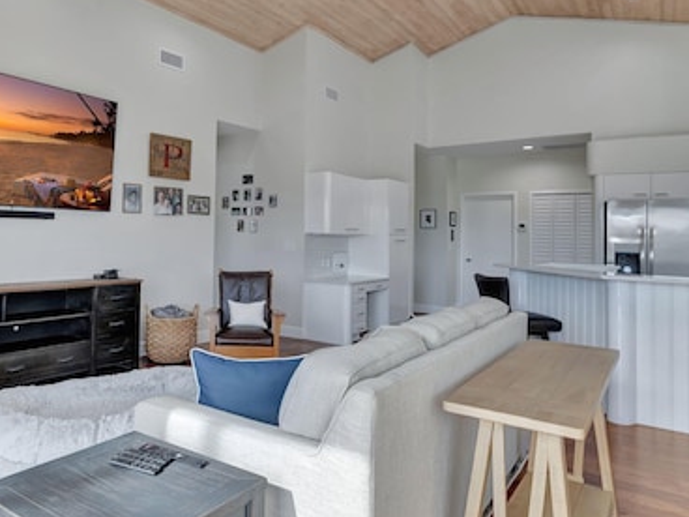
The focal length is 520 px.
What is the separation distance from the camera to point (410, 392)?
64.2 inches

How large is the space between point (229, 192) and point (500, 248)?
4.56 metres

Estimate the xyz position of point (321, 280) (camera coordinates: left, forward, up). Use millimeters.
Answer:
(342, 6661, -273)

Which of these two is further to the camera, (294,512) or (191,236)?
(191,236)

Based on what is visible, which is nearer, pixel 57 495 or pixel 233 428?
pixel 57 495

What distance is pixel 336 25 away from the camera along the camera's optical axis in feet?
21.7

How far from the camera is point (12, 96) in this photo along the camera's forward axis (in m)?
3.92

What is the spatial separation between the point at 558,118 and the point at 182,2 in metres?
4.83

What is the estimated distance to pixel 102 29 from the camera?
473 cm

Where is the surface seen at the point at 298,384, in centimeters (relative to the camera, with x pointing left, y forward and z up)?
(15, 161, -39)

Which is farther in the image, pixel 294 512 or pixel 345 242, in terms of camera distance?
pixel 345 242

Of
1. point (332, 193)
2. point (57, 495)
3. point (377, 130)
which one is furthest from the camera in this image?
point (377, 130)

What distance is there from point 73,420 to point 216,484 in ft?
6.04

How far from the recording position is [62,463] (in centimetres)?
132

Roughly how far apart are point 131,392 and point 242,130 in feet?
13.6

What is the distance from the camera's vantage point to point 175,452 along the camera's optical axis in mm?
1442

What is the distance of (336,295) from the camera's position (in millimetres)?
6369

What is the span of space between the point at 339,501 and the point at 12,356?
10.8 feet

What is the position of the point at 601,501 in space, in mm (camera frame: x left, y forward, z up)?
(-1060, 2436, -1031)

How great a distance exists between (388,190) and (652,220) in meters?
2.93

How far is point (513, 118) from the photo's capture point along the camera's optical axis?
7412 mm

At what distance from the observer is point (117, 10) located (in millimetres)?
4865

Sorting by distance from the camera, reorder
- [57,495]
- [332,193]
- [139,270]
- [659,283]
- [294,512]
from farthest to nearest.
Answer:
[332,193], [139,270], [659,283], [294,512], [57,495]
